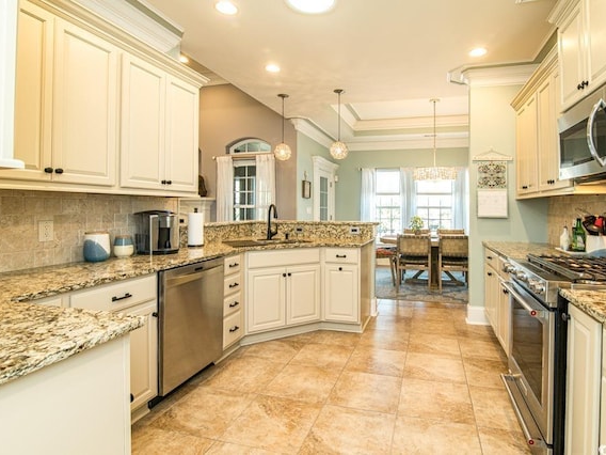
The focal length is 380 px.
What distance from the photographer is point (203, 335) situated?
8.84 ft

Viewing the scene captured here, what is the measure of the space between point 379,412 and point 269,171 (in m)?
4.46

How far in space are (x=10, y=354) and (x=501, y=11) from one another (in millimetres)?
3521

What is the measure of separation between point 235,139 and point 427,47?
3.63m

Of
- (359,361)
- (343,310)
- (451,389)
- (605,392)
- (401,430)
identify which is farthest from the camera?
(343,310)

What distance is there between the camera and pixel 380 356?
10.6 ft

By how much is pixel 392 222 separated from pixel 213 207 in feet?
13.3

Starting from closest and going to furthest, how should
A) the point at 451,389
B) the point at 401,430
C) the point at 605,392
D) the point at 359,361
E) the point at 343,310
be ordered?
1. the point at 605,392
2. the point at 401,430
3. the point at 451,389
4. the point at 359,361
5. the point at 343,310

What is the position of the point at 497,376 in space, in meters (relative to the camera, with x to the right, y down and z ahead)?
(1.45, 1.11, 2.82)

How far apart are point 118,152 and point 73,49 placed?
601 mm

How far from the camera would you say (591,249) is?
2571mm

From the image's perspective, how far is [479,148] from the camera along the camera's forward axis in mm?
4081

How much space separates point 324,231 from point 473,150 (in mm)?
1834

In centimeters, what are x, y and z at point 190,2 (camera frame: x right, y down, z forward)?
(-82, -164, 275)

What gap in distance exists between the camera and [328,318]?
386 cm

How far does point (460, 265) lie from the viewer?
553 cm

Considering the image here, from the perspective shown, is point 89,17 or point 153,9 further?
point 153,9

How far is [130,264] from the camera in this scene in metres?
2.32

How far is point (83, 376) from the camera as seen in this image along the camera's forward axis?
3.51 feet

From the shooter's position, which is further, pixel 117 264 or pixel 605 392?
pixel 117 264

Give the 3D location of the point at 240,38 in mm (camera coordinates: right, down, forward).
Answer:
(-549, -1659, 3325)

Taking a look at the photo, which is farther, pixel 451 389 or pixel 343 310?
pixel 343 310

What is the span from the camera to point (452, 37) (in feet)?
10.8
